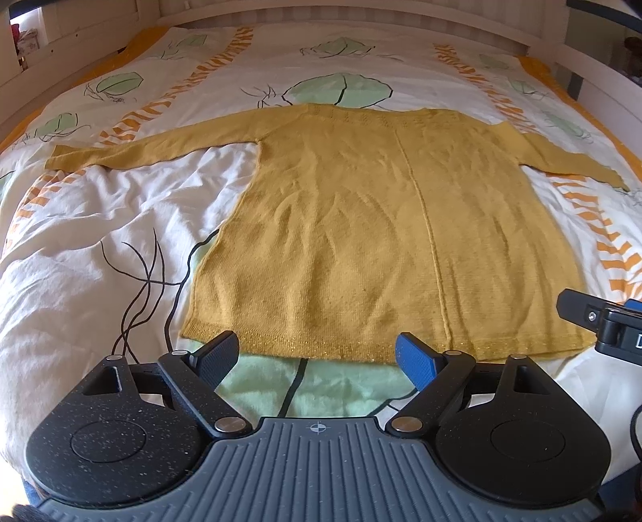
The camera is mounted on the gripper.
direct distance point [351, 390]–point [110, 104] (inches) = 30.8
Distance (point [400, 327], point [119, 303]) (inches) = 8.7
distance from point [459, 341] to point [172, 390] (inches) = 7.6
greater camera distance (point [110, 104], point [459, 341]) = point [110, 104]
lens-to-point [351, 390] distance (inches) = 7.4
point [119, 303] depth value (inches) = 8.0
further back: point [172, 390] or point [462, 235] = point [462, 235]
